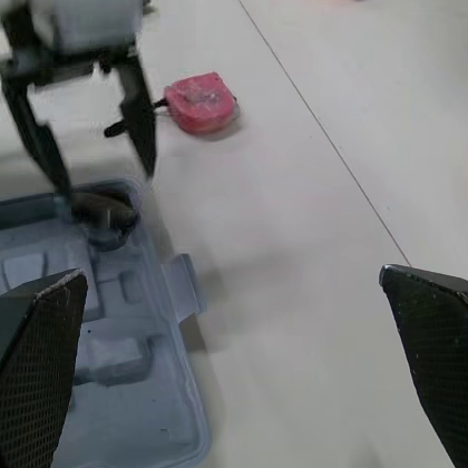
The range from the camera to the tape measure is 38 cm.
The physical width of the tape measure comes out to 6 cm.
